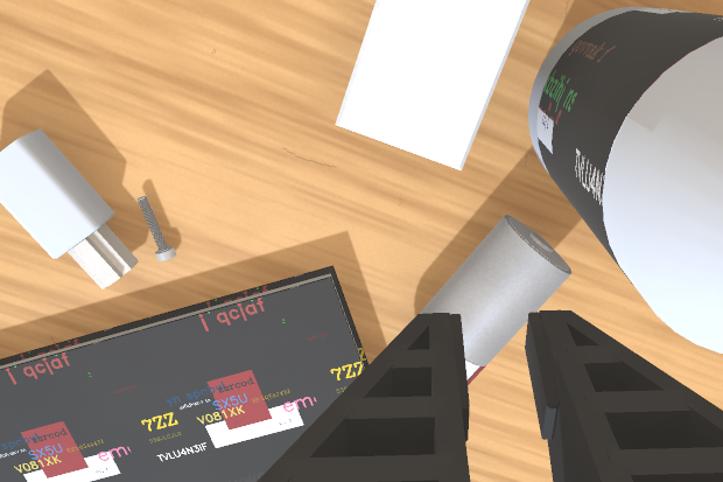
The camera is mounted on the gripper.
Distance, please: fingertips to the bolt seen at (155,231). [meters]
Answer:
About 0.158m.
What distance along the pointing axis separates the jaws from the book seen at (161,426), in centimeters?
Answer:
About 8.9cm.
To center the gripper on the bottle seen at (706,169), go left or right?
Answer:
Right.
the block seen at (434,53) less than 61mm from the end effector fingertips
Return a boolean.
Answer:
False
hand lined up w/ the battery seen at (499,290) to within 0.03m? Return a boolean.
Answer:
False
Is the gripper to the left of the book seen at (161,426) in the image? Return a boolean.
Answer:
False
